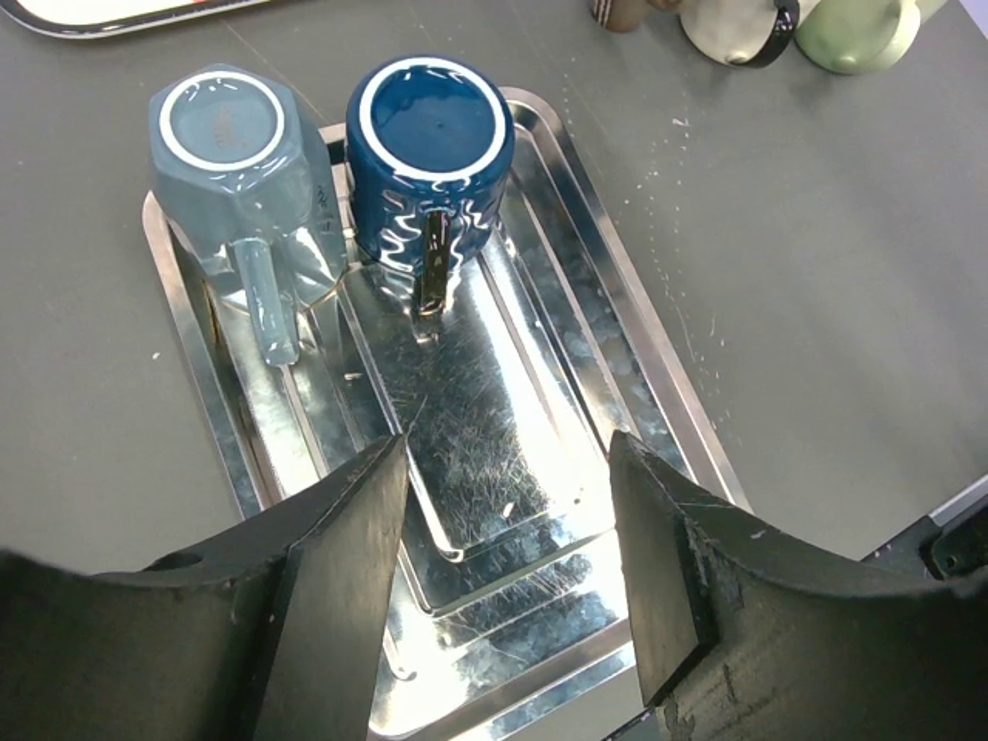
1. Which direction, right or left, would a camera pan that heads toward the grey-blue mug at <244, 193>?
Left.
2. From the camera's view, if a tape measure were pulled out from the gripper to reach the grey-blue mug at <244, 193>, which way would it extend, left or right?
Left.
